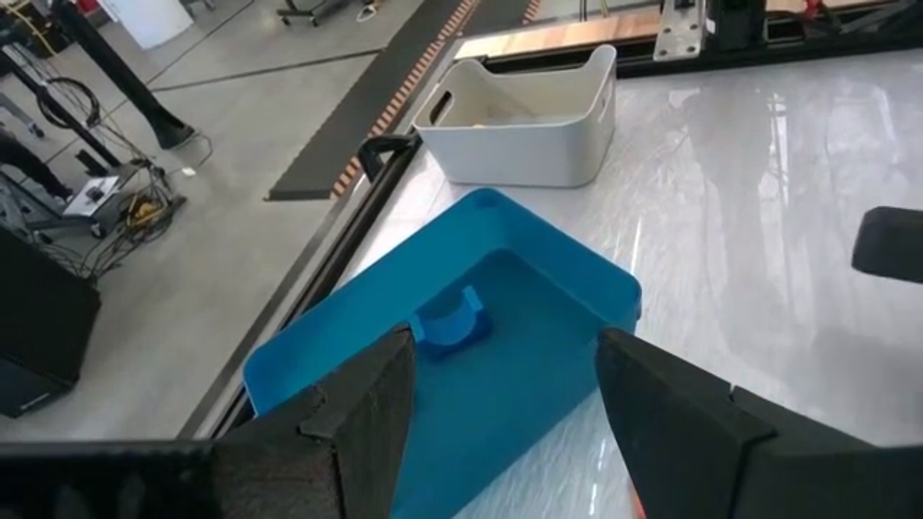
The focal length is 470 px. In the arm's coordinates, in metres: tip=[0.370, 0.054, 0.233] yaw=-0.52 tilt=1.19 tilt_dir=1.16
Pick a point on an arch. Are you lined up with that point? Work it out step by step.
Arch: pixel (450, 322)
Going straight down, the gripper lands: below the picture
Offset right in the picture ≈ -0.084 m
Offset up in the picture ≈ 0.194 m
Picture right, in the arm's axes = (cos(yaw), sin(yaw)) = (cos(-0.52), sin(-0.52)) = (0.868, -0.497)
Picture up, in the arm's axes = (-sin(yaw), cos(yaw)) = (0.497, 0.868)
Move = offset right × picture right + offset up × picture up = -0.084 × (0.868, -0.497) + 0.194 × (0.497, 0.868) = (0.024, 0.210) m
New position = tip + move = (0.370, 0.054) + (0.024, 0.210) = (0.394, 0.264) m
Distance to move = √(0.024² + 0.210²) = 0.211 m
Lined up (within 0.02 m)? 0.211 ≥ 0.02, so no
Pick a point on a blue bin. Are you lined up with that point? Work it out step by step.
Blue bin: pixel (433, 290)
Going straight down, the gripper lands: below the picture
Offset right in the picture ≈ -0.103 m
Offset up in the picture ≈ 0.237 m
Picture right, in the arm's axes = (cos(yaw), sin(yaw)) = (cos(-0.52), sin(-0.52)) = (0.868, -0.497)
Picture up, in the arm's axes = (-sin(yaw), cos(yaw)) = (0.497, 0.868)
Move = offset right × picture right + offset up × picture up = -0.103 × (0.868, -0.497) + 0.237 × (0.497, 0.868) = (0.028, 0.257) m
New position = tip + move = (0.370, 0.054) + (0.028, 0.257) = (0.398, 0.311) m
Distance to move = √(0.028² + 0.257²) = 0.259 m
Lined up (within 0.02 m)? 0.259 ≥ 0.02, so no
